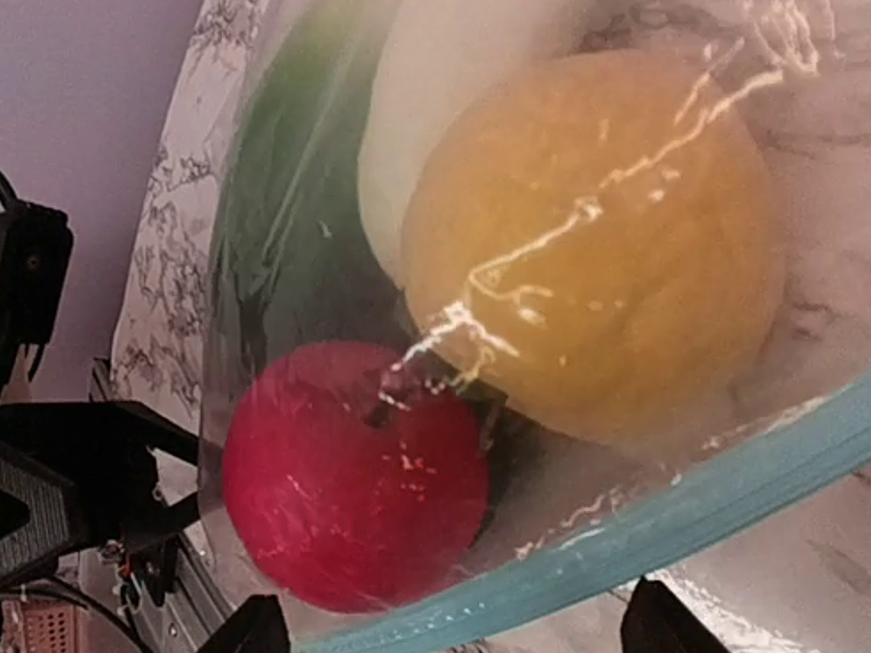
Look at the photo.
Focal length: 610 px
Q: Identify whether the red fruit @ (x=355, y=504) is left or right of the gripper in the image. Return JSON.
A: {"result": "left"}
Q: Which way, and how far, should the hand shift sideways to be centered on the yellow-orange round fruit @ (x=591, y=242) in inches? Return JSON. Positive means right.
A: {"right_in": 1.0}
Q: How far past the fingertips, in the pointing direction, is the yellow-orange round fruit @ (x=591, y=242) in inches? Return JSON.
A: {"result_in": 1.7}
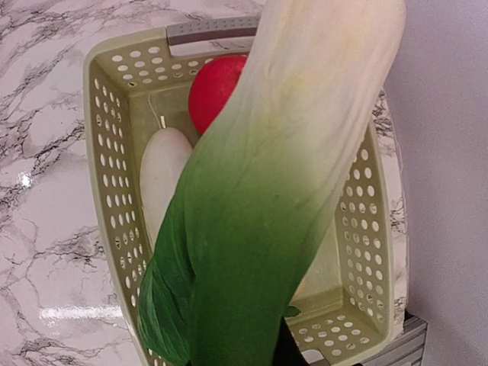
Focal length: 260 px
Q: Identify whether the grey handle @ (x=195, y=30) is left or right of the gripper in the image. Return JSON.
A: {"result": "left"}
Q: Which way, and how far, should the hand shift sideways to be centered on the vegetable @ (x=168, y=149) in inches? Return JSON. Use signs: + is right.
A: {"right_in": -2.2}
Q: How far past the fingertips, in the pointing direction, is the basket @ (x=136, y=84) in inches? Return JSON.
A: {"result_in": 6.9}
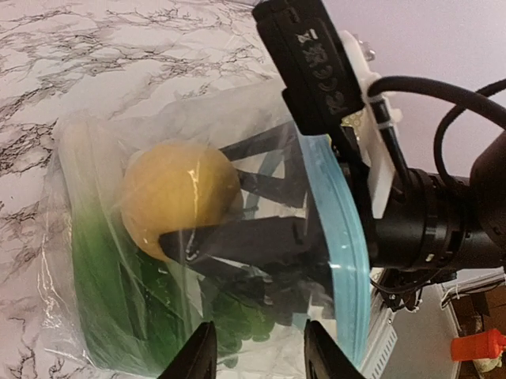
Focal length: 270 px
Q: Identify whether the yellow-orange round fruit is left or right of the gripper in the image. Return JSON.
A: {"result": "left"}
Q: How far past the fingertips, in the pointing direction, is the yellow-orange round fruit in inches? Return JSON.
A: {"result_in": 2.4}
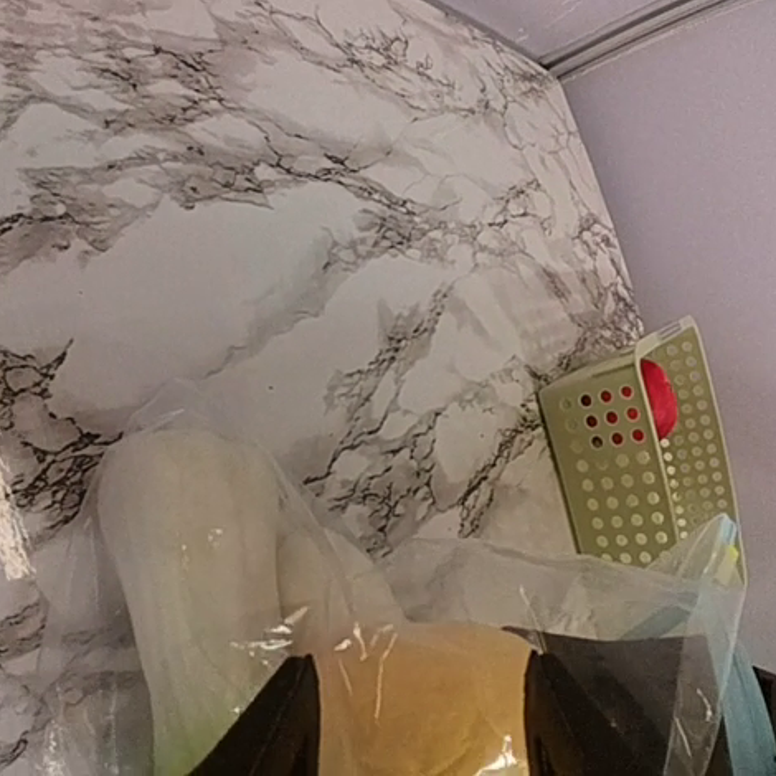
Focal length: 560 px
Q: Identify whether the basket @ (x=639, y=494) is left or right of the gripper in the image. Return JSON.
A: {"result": "right"}
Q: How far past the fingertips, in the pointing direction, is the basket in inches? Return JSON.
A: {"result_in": 9.1}
